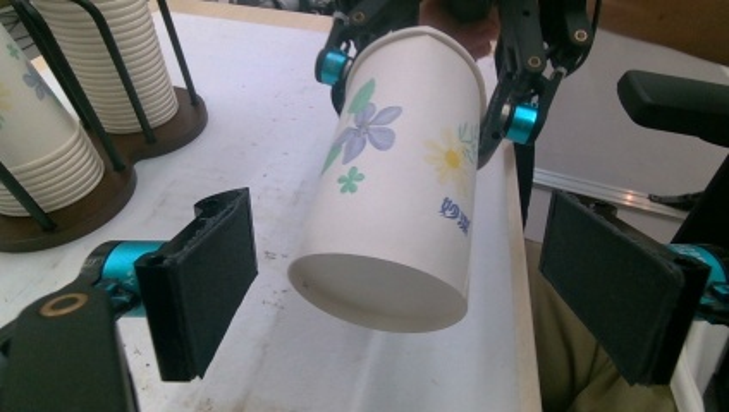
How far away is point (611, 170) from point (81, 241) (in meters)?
1.399

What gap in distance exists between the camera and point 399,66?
127 millimetres

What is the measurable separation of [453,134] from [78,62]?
295 millimetres

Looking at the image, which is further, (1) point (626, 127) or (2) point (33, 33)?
(1) point (626, 127)

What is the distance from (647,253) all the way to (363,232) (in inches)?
2.35

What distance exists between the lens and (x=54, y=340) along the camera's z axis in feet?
0.173

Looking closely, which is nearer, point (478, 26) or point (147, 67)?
point (478, 26)

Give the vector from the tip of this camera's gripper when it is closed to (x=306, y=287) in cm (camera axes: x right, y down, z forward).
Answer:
(-2.8, 1.9, 0.1)

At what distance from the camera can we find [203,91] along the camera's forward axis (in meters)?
0.409

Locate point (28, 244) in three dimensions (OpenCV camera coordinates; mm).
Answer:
(-217, 26, 240)

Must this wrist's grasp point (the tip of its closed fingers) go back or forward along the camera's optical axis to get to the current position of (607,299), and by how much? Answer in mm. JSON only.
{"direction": "back", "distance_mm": 35}

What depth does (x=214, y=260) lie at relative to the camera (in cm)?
8.0

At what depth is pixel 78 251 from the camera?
0.248 metres

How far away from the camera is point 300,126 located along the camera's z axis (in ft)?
1.208

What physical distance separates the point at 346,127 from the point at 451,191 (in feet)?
0.133

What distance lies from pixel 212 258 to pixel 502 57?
0.160 metres

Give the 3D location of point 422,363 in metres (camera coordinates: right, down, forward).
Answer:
(0.033, 0.088, 0.205)

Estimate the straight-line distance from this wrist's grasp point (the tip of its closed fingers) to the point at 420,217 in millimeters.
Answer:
14

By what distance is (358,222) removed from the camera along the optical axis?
0.098 m

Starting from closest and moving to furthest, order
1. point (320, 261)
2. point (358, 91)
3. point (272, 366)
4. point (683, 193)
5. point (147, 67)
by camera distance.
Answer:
1. point (320, 261)
2. point (358, 91)
3. point (272, 366)
4. point (147, 67)
5. point (683, 193)

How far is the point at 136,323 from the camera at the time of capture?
0.703 feet

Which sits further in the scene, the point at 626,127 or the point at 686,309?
the point at 626,127

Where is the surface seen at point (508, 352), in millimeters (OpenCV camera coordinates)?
(83, 85, 212)

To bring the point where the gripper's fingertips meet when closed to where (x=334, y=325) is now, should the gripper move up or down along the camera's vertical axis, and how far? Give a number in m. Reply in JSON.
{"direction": "down", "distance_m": 0.065}

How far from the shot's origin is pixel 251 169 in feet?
1.041

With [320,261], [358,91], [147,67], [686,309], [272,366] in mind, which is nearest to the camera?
[686,309]

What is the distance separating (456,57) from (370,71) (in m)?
0.031
